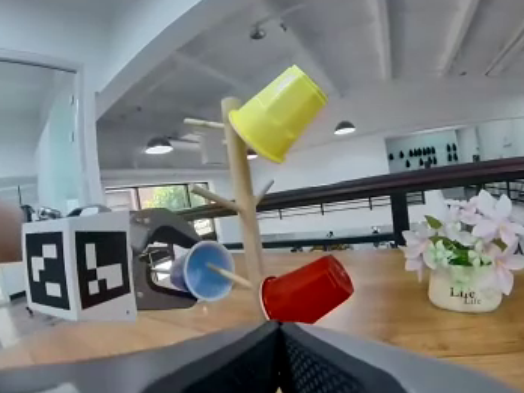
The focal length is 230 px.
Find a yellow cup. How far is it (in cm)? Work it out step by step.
Pixel: (271, 122)
Edge pixels: (248, 144), (311, 82)
Size in the image = sqrt((311 - 248)^2 + (144 - 82)^2) = 88 px
Real size: about 7.7 cm
Depth = focal length * real size / size in the image = 230 * 7.7 / 88 = 20.1 cm
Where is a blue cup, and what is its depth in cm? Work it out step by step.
Pixel: (191, 274)
Edge pixels: (192, 294), (219, 245)
Size in the image = sqrt((219 - 192)^2 + (294 - 245)^2) = 56 px
Real size: about 6.9 cm
Depth = focal length * real size / size in the image = 230 * 6.9 / 56 = 28.3 cm
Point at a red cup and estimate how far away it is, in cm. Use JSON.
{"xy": [301, 295], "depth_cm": 20.4}
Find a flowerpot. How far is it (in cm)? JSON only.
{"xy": [458, 288], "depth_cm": 28.6}
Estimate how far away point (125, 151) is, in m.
4.201
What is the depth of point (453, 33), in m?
3.026
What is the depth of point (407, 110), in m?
5.452
